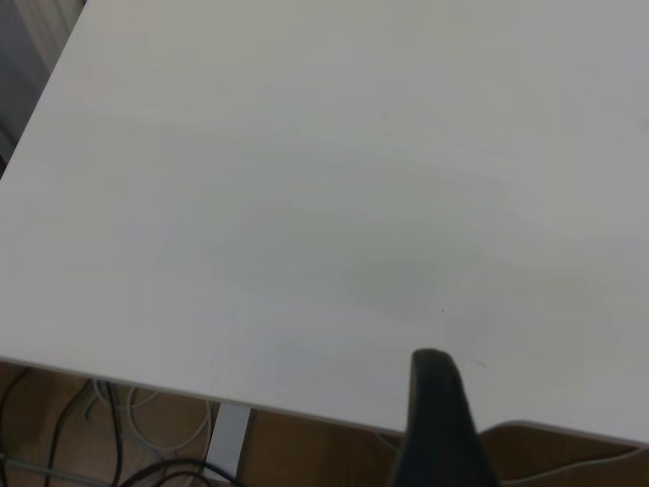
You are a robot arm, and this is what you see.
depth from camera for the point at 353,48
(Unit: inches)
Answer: 23.7 in or so.
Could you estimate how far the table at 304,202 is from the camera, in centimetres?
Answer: Maybe 52.4 cm.
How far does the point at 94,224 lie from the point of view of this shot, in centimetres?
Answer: It's 50.8 cm away.
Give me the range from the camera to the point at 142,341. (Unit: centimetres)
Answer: 46.4 cm.
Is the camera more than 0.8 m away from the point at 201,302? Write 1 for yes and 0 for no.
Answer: 0
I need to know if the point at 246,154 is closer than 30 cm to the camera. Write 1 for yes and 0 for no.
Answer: 0
